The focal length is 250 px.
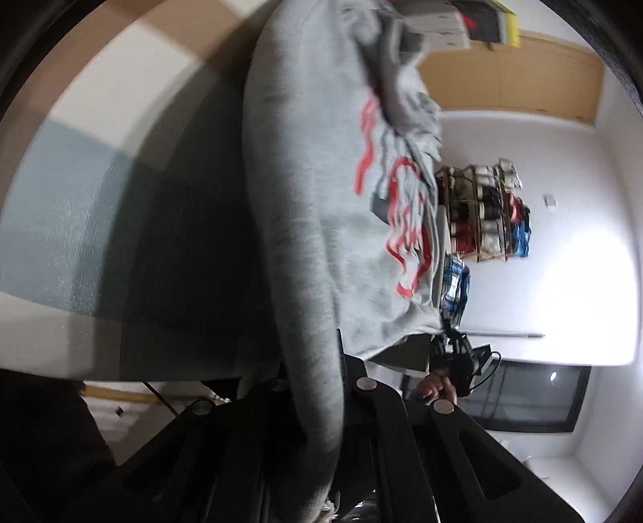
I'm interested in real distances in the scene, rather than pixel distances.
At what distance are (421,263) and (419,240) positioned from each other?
0.046m

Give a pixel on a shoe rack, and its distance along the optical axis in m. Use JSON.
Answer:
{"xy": [482, 217], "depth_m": 1.194}

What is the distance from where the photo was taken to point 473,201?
123.4 centimetres

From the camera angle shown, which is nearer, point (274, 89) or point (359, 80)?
point (274, 89)

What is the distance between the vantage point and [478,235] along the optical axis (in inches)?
47.58

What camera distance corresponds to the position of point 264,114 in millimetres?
75

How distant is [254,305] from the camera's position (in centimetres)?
12.2

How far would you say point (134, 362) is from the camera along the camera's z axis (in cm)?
6.9

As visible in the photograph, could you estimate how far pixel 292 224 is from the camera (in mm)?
74

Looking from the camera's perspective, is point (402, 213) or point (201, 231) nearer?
point (201, 231)

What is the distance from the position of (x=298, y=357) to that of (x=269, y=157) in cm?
6.5

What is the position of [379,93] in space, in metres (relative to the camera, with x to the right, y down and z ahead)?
(0.073, -0.218, 0.230)

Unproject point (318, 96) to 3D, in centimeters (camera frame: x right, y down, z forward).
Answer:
(0.0, -12.3, 13.7)

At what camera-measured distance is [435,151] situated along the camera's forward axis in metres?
0.442

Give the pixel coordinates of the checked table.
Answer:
(80, 200)

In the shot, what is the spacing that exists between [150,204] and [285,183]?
0.163 feet

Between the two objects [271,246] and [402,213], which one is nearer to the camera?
[271,246]

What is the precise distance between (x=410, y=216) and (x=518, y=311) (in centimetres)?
153.0

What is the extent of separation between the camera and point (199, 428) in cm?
6.0
